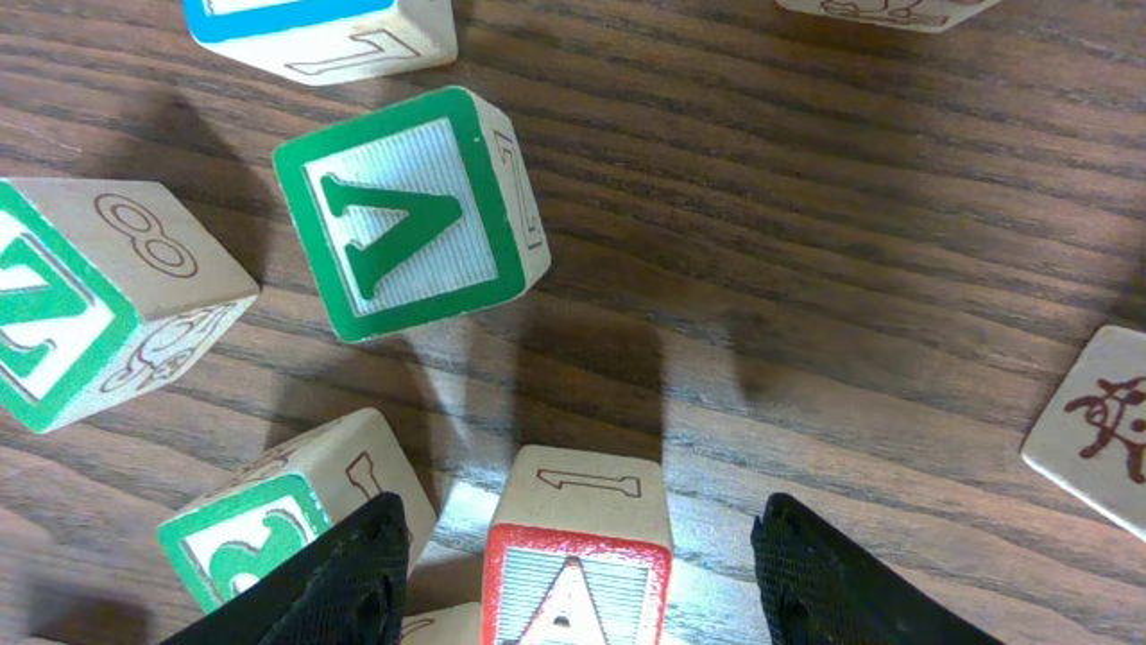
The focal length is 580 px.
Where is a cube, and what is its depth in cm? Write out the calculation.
Pixel: (403, 180)
Edge pixels: (381, 111), (452, 316)
Size in pixels = √((452 − 381)² + (316 − 111)²) = 217 px
True size ≈ 2.9 cm
Depth = focal length × true size ÷ size in pixels = 580 × 2.9 ÷ 217 = 7.8 cm
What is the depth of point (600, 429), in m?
0.117
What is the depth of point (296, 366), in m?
0.119
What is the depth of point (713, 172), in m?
0.106
